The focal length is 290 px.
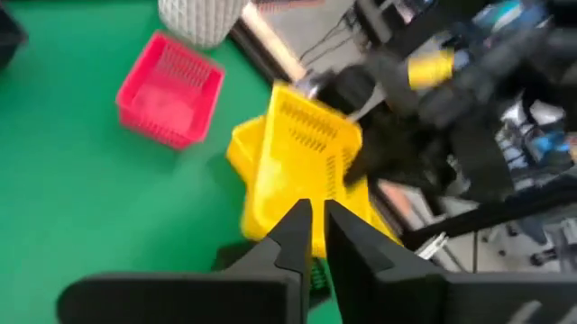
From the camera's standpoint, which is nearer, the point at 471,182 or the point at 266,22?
the point at 471,182

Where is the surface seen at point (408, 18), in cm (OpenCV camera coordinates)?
(36.3, -45.1, 89.1)

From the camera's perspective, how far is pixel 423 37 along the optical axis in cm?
49.9

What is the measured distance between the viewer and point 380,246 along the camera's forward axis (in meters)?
0.07

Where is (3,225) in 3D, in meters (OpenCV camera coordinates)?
(-0.277, 0.059, 0.279)

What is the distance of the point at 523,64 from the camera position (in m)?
0.21

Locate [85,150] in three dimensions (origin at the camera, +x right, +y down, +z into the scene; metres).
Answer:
(-0.251, -0.017, 0.352)

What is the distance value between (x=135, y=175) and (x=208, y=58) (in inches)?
11.46

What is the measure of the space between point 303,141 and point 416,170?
12.3cm

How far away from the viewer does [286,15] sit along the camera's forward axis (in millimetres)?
2785

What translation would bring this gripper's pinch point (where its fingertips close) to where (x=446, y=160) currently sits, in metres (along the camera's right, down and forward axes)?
(0.129, -0.023, 0.150)

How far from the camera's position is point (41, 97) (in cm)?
34.9

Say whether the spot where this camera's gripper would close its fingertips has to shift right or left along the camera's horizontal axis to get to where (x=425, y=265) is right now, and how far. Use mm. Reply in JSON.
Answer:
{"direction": "right", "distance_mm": 18}

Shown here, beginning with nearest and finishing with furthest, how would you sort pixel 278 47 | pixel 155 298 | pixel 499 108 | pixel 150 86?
1. pixel 155 298
2. pixel 499 108
3. pixel 150 86
4. pixel 278 47

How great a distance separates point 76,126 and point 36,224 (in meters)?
0.13

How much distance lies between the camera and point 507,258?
3.50 meters

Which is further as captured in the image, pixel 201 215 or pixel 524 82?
pixel 201 215

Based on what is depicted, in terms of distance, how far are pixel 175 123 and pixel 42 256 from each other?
0.23 meters

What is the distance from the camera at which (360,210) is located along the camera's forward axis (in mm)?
291

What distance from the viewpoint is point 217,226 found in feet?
1.36

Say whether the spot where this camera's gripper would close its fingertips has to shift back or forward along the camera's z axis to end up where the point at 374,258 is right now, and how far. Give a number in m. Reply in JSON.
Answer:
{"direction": "back", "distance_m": 0.047}

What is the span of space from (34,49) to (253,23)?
453 millimetres

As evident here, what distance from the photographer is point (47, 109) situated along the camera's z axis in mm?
347

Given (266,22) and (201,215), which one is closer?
(201,215)

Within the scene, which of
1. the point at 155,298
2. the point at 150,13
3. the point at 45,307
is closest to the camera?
the point at 155,298

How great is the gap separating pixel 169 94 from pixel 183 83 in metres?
0.04

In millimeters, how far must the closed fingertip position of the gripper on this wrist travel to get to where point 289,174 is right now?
212
